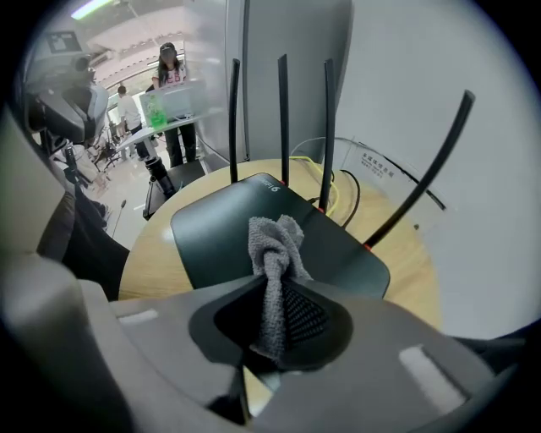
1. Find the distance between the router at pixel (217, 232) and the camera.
139mm
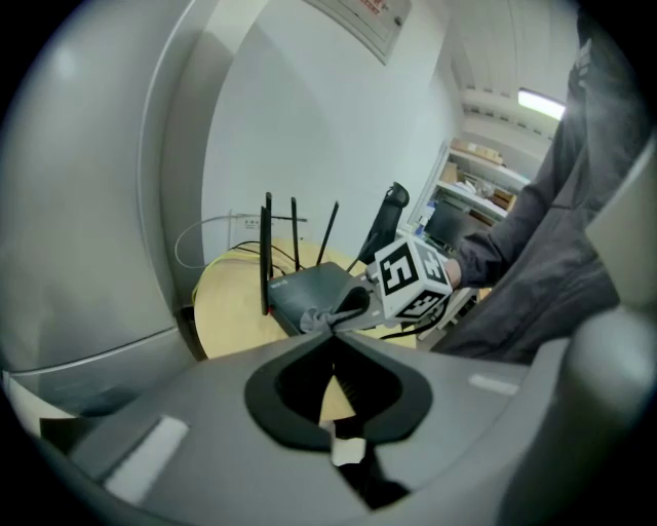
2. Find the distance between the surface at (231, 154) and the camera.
354mm
